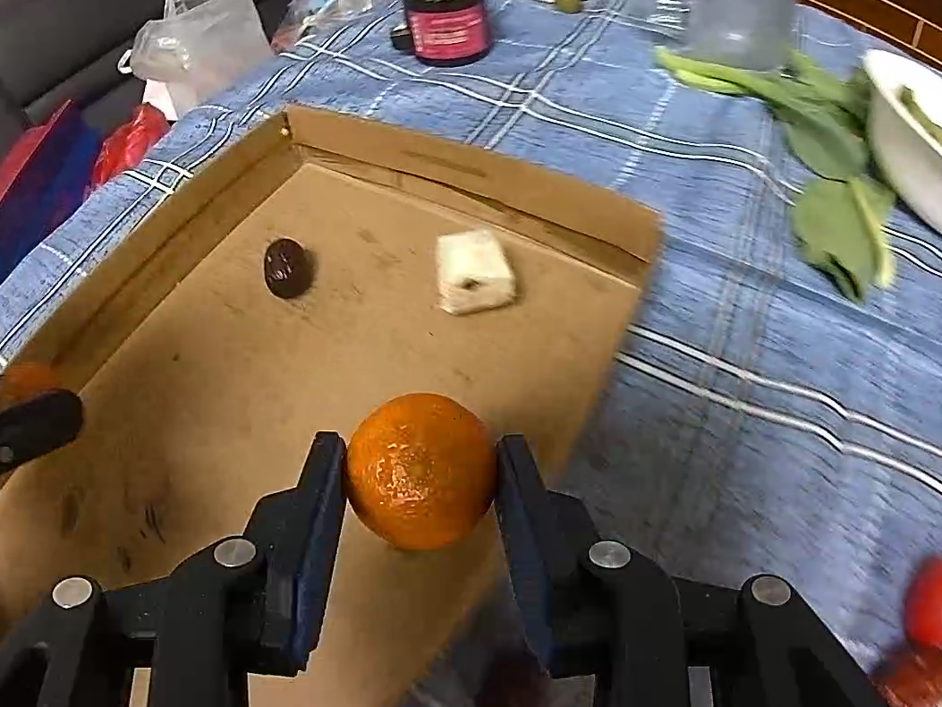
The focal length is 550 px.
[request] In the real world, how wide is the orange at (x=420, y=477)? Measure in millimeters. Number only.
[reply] 29
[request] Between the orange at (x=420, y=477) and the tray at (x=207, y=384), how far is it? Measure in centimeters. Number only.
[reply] 14.8
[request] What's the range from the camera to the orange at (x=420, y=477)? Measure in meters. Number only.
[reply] 0.098
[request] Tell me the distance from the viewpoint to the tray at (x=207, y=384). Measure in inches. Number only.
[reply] 8.5
